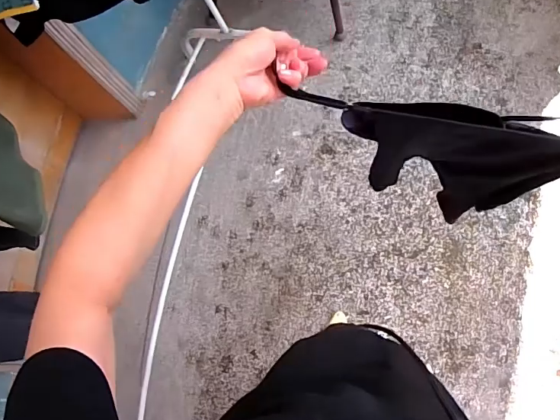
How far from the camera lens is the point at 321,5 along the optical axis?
1679mm

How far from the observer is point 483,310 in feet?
4.135

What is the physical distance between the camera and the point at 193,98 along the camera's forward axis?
0.368 meters

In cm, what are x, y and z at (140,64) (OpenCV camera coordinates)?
(-56.5, -55.5, 169.7)

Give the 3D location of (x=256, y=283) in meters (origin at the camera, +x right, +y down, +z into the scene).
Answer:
(-0.075, 0.223, 1.451)

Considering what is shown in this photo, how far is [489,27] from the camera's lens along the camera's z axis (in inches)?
60.70

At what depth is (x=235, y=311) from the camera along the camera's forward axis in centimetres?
144.2

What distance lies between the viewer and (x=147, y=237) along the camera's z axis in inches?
14.01

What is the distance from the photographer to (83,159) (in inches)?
68.18

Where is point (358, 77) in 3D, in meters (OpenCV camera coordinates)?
(0.244, -0.452, 1.550)

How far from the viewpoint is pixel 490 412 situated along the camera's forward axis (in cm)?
116.4

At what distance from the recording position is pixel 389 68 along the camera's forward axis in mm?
1537
